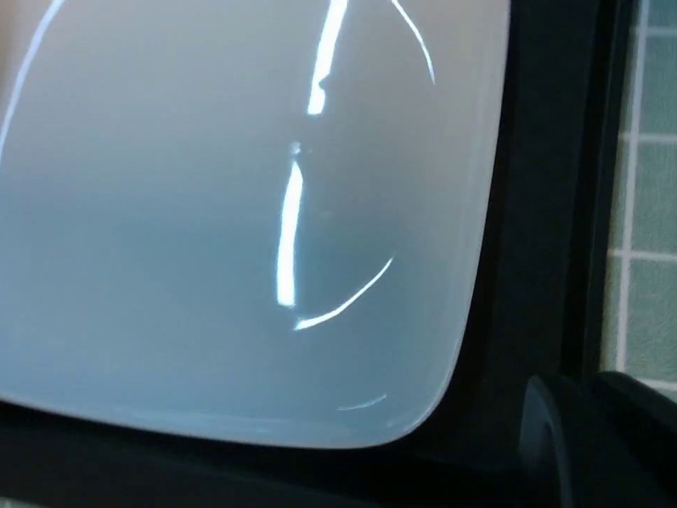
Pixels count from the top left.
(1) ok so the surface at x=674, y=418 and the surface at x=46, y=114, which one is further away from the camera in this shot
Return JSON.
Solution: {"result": "surface at x=46, y=114"}
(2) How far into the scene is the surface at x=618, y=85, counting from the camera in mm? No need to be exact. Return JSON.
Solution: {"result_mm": 273}
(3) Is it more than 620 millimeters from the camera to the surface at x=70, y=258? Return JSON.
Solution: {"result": false}
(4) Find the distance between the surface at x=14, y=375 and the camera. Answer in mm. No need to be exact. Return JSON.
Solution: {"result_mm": 267}
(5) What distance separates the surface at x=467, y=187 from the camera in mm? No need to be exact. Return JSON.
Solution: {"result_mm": 263}
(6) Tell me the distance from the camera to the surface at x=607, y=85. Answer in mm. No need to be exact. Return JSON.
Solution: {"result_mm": 273}
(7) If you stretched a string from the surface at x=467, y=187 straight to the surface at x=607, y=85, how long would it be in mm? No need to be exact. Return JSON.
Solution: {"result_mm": 76}
